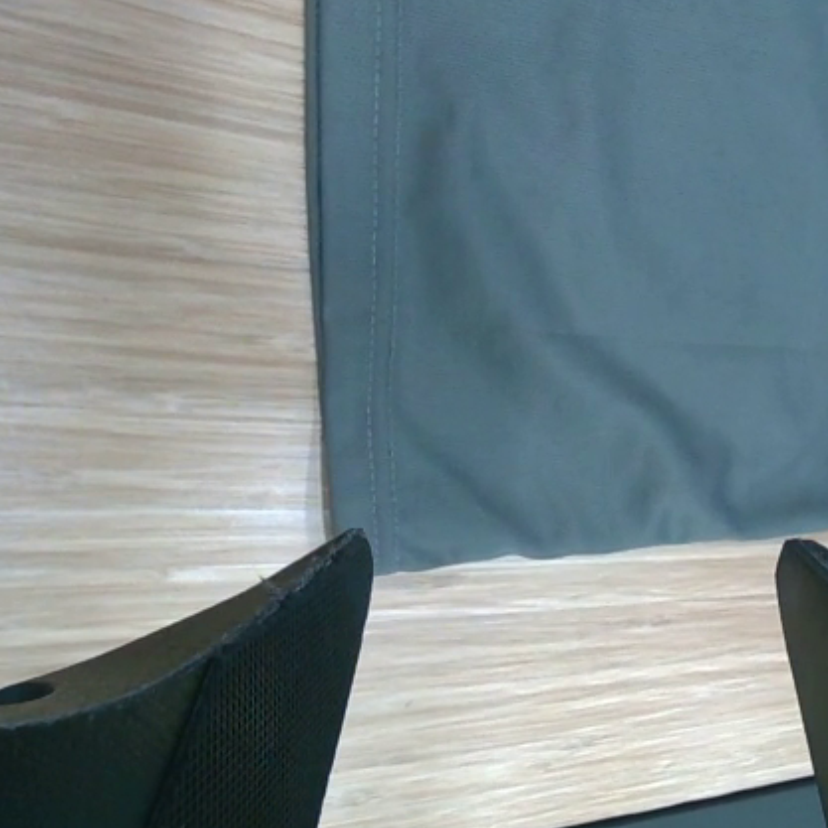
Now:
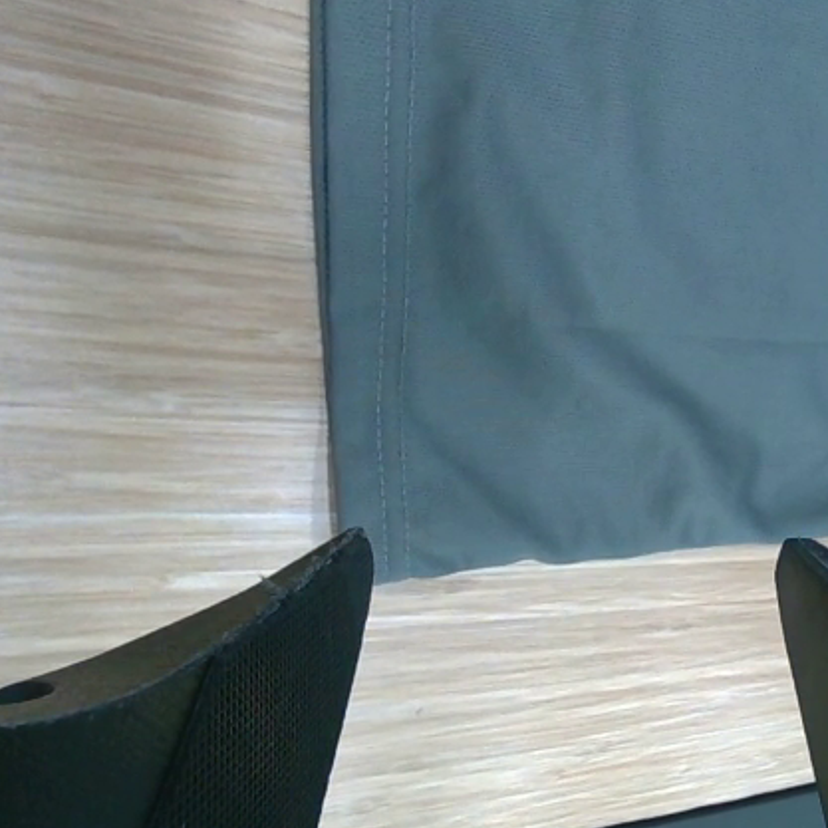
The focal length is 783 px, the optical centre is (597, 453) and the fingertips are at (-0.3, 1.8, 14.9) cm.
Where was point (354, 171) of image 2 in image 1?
[346, 188]
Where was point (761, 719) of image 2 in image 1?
[741, 715]
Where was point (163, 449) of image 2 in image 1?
[166, 448]
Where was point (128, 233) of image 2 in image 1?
[136, 245]
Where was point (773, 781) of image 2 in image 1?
[754, 777]
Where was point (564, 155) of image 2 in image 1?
[541, 174]
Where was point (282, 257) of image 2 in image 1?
[279, 267]
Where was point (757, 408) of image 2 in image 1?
[728, 410]
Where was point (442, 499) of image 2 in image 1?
[430, 496]
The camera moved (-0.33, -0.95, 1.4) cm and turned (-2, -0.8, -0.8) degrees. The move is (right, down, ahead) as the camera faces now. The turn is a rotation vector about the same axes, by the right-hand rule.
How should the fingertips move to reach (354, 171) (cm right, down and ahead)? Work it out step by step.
In image 1: (346, 188)
Lens distortion: small
Corrected for the turn = (346, 188) rotated by (2, 0.8, 0.8) degrees = (359, 155)
Parallax in y = 155 - 171 = -16 px
Pixels from centre = 155 - 453 = -298 px
Depth = (focal length * move down - pixels from centre * move ahead) / parallax = (783 * (-0.95) - (-298) * 1.4) / (-16) = (-743.85 - (-417.2)) / (-16) = -326.65 / (-16) = 20.4 cm
Right of the camera = (x - centre x) * depth / focal length = (354 - 597) * 20.4 / 783 = -6.3 cm
Down from the camera = (y - centre y) * depth / focal length = (171 - 453) * 20.4 / 783 = -7.3 cm
From the fingertips = (right, down, depth) - fingertips = (-6.3, -7.3, 20.4) - (-0.3, 1.8, 14.9) = (-6.0, -9.1, 5.5) cm
Is that point where the fingertips would close? no
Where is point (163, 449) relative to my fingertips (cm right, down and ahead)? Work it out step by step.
In image 1: (166, 448)
Lens distortion: small
Corrected for the turn = (166, 448) rotated by (2, 0.8, 0.8) degrees = (180, 415)
Parallax in y = 415 - 449 = -34 px
Pixels from centre = 415 - 453 = -38 px
Depth = (focal length * move down - pixels from centre * move ahead) / parallax = (783 * (-0.95) - (-38) * 1.4) / (-34) = (-743.85 - (-53.2)) / (-34) = -690.65 / (-34) = 20.3 cm
Right of the camera = (x - centre x) * depth / focal length = (163 - 597) * 20.3 / 783 = -11.3 cm
Down from the camera = (y - centre y) * depth / focal length = (449 - 453) * 20.3 / 783 = -0.1 cm
From the fingertips = (right, down, depth) - fingertips = (-11.3, -0.1, 20.3) - (-0.3, 1.8, 14.9) = (-11.0, -1.9, 5.4) cm
Is that point where the fingertips would close? no
